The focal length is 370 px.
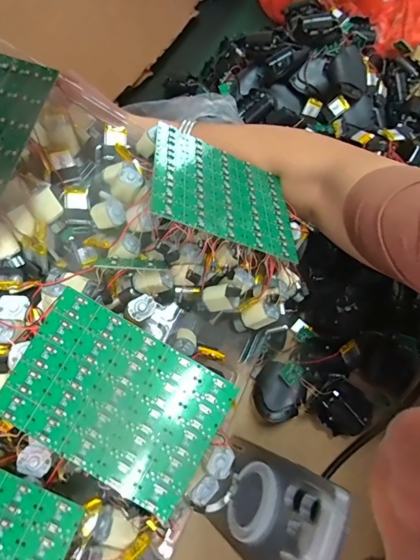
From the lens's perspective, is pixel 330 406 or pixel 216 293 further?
pixel 330 406

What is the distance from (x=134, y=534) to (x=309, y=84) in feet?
1.643

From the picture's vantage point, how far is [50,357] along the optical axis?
0.781 feet

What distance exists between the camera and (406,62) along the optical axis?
22.20 inches

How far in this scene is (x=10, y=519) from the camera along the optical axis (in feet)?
0.709

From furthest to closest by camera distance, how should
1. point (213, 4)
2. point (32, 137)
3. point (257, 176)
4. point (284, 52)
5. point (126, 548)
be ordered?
point (213, 4)
point (284, 52)
point (257, 176)
point (32, 137)
point (126, 548)

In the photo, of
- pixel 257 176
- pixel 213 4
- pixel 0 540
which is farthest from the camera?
pixel 213 4

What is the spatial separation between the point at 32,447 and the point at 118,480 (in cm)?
5.9

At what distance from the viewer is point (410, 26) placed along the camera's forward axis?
21.87 inches

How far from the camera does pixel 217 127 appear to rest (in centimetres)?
36.8

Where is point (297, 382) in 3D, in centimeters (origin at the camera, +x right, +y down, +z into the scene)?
(8.9, 10.5, 38.7)

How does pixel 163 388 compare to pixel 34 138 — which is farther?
pixel 34 138

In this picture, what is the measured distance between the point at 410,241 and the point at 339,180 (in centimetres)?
10.2

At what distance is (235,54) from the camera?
53.9cm

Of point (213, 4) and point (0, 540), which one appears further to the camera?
point (213, 4)

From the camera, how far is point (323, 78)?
1.525 feet

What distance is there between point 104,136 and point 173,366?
219 mm

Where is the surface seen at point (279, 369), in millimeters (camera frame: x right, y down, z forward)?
(75, 96, 404)

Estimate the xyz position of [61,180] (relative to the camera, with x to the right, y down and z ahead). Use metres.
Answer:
(-0.123, -0.083, 0.302)

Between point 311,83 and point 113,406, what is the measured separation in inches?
17.52

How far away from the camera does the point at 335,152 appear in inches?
14.00

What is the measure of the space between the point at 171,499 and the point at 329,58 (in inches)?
19.91

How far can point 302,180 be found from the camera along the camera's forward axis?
1.167 feet
